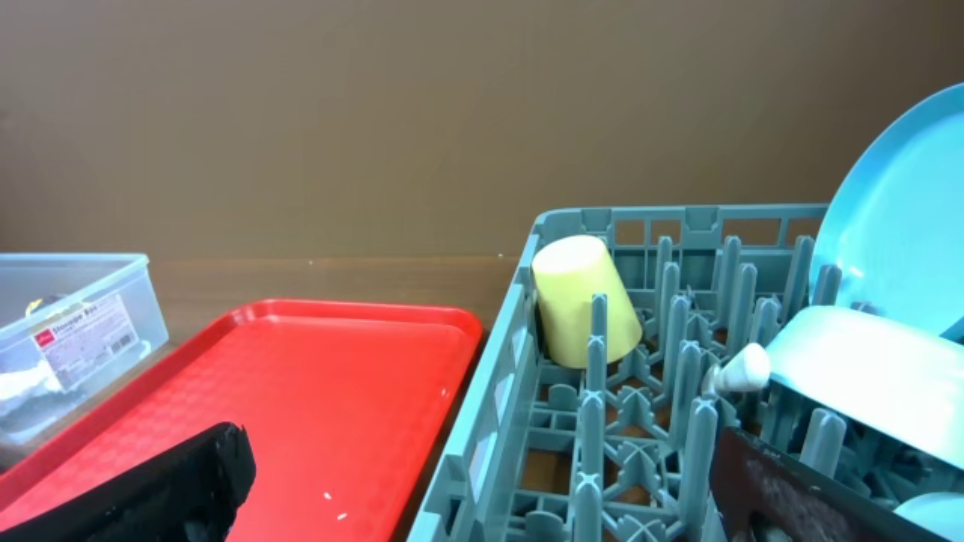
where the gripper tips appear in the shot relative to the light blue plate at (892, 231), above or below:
below
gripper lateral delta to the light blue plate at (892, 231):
30.2 cm right
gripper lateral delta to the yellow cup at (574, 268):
6.7 cm right
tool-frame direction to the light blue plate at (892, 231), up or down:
down
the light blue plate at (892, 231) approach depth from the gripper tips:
26.4 cm
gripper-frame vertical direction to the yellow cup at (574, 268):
down
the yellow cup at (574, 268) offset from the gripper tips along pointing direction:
24.6 cm
